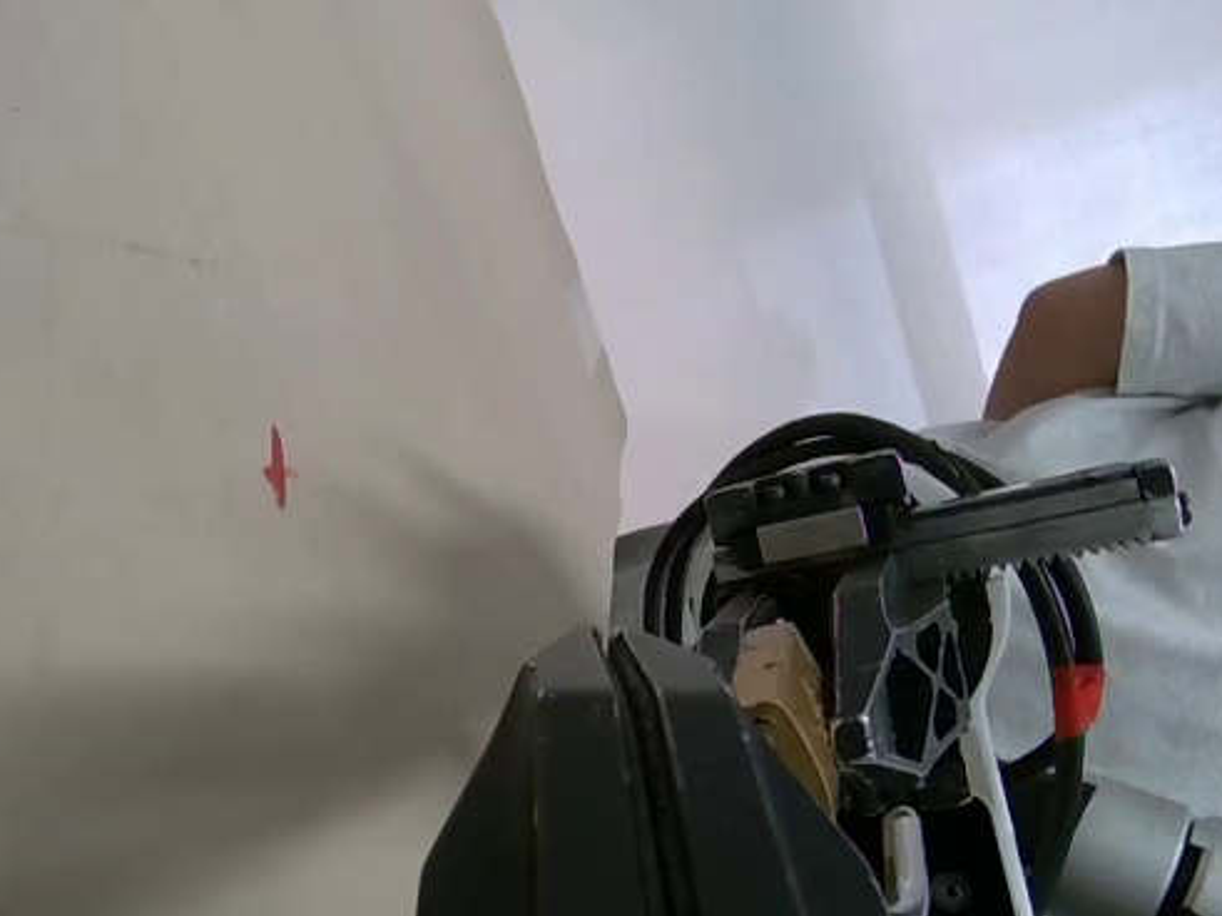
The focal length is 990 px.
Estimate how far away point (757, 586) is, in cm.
18.4
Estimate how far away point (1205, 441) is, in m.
0.693
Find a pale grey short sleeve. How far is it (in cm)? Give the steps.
Pixel: (1218, 312)
Opposite edges: (1214, 244), (1217, 393)
Size in the image = √((1217 - 1214)² + (393 - 244)²) = 149 px
Actual size ≈ 10.6 cm
Distance = focal length × actual size / size in the image = 990 × 10.6 / 149 = 70.4 cm
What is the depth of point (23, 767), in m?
0.100
